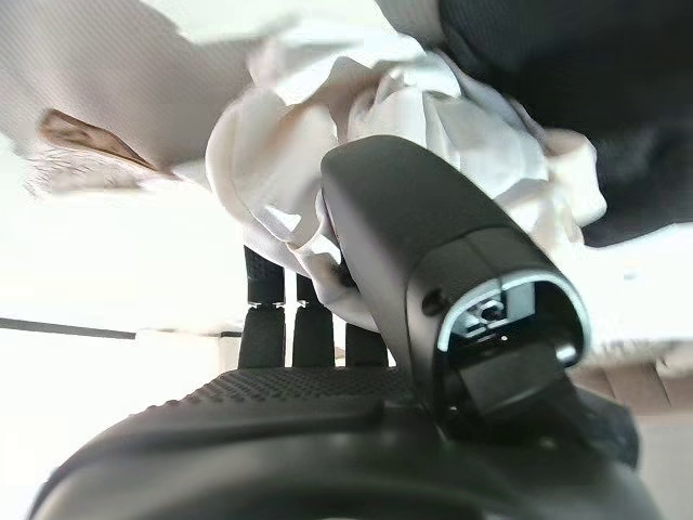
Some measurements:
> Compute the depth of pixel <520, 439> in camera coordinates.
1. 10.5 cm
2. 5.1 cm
2.
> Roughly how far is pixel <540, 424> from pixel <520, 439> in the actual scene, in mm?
4 mm.
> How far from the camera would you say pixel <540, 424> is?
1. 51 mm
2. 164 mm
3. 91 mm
1.
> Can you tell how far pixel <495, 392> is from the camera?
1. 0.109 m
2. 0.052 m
2.
